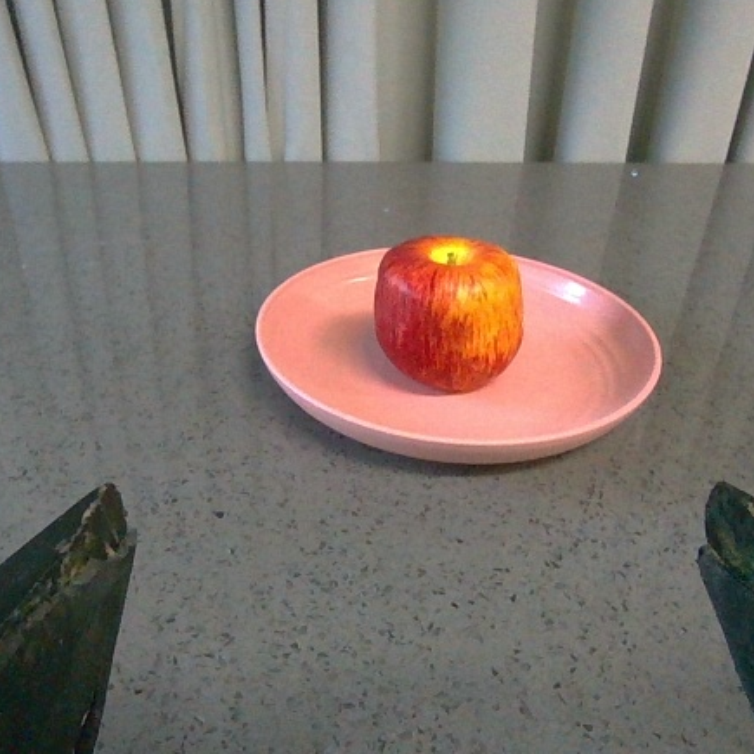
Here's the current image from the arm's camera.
[INFO] the plate @ (585, 363) offset from the jaw tips along pointing direction (cm): 22.6
[INFO] sideways move to the plate @ (585, 363) (cm; count left as positive): -11.7
